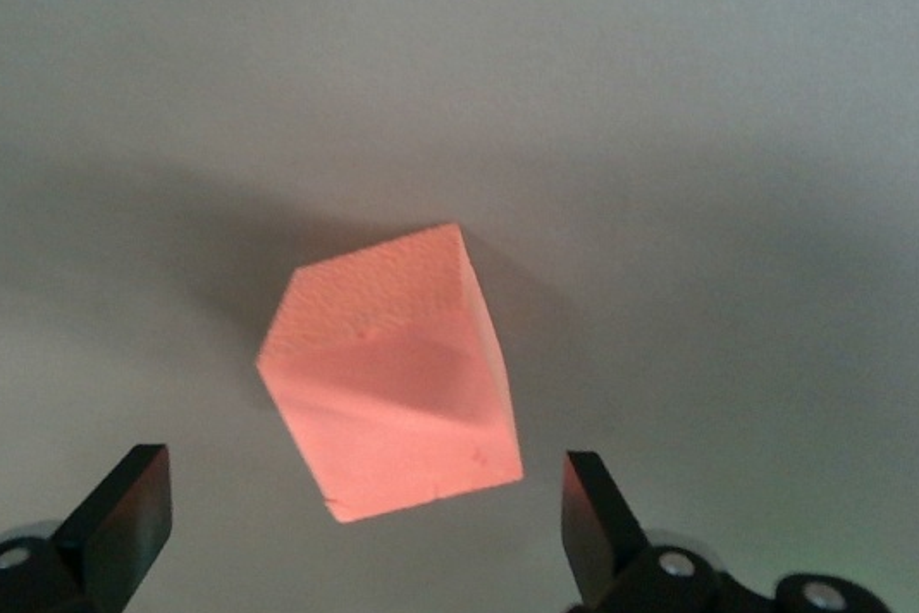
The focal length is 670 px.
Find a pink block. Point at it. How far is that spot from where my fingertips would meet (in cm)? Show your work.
Where the fingertips would meet: pixel (367, 483), depth ≈ 16.4 cm
Pink block: pixel (382, 371), depth ≈ 18.0 cm
Ahead = object depth - fingertip depth = 18.0 - 16.4 = 1.6 cm
Right of the fingertips ≈ 0.3 cm
Down from the fingertips ≈ -2.4 cm
Total distance = √(ahead² + right² + down²) = √(1.6² + 0.3² + (-2.4)²) = 2.9 cm
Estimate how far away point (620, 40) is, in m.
0.194
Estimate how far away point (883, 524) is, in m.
0.275
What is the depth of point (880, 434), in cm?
25.5
